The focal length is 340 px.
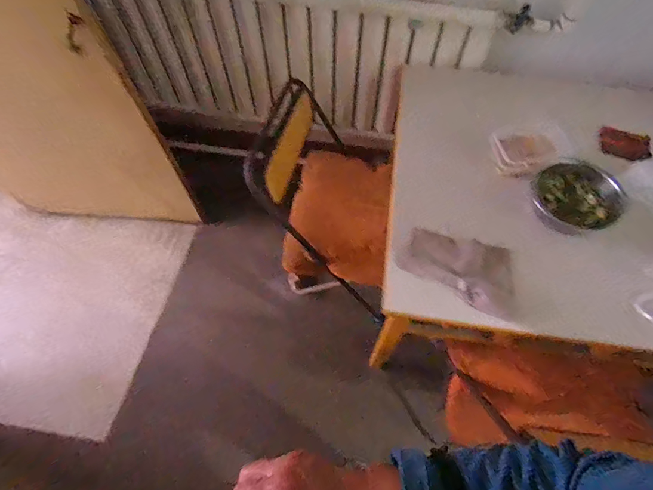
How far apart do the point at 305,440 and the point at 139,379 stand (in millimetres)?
775

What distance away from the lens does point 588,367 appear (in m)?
0.79

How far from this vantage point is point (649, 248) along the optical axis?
706 mm

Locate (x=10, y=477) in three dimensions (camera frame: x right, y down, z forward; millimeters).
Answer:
(-872, 641, 1036)

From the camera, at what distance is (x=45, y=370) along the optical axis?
1569 mm

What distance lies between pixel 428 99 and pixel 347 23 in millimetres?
379

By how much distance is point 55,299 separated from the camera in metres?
1.66

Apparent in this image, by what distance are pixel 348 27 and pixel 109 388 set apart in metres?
1.74

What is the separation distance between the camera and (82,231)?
1.70 meters

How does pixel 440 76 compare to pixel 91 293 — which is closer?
pixel 440 76

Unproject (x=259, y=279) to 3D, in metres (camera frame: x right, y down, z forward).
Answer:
(-0.309, 0.158, 1.644)

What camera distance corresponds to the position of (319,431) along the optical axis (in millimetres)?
1376

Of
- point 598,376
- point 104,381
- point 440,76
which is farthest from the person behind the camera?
point 104,381

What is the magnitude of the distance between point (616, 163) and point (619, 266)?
0.34 meters

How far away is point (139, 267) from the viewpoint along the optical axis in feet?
5.61

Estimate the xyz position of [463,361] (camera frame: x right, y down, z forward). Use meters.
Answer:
(0.371, 0.313, 0.914)

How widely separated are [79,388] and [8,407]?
9.21 inches

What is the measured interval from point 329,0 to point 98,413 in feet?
5.97

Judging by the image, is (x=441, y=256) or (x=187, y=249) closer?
(x=441, y=256)

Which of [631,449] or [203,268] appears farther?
[203,268]

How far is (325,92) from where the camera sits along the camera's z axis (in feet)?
4.36

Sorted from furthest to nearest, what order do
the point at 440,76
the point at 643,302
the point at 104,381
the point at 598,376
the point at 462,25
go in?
the point at 104,381 → the point at 440,76 → the point at 462,25 → the point at 598,376 → the point at 643,302

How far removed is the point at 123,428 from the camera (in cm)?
148.1
